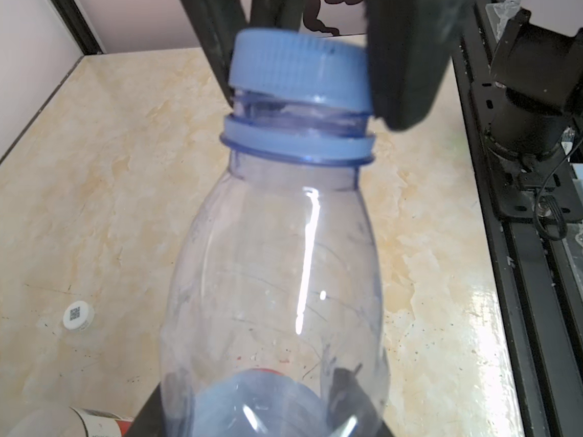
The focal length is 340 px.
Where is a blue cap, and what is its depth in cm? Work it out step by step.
Position in the image: (287, 65)
Endpoints: (232, 56), (367, 79)
Apparent span = sqrt((367 - 232)^2 + (79 - 56)^2) = 137 px
Real span: about 2.5 cm
Distance = focal length * real span / apparent span = 340 * 2.5 / 137 = 6.2 cm
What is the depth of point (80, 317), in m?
0.37
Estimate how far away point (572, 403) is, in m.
0.26
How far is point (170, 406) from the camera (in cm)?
6.9
